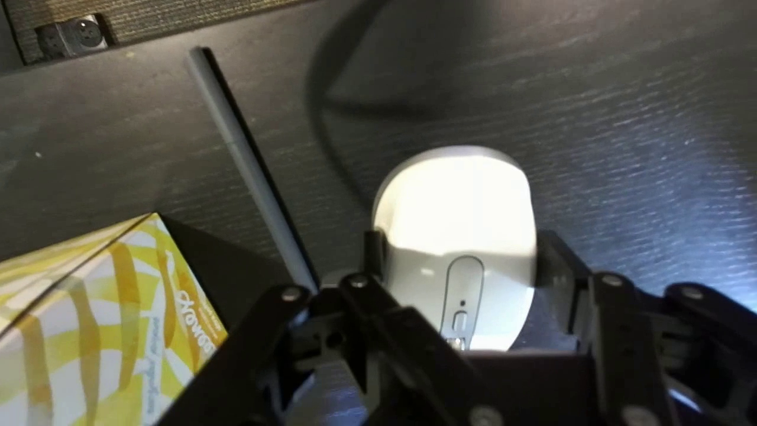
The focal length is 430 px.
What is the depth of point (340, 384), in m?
0.229
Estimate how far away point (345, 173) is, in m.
0.183
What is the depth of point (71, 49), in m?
0.165
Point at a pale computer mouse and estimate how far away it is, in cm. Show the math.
Position in the image: (453, 210)
Opposite edges: (387, 248), (536, 248)
Size in the image = 536 - 387 = 149 px
Physical size ≈ 5.2 cm
Distance from the camera = focal length * physical size / size in the image = 430 * 5.2 / 149 = 15.0 cm
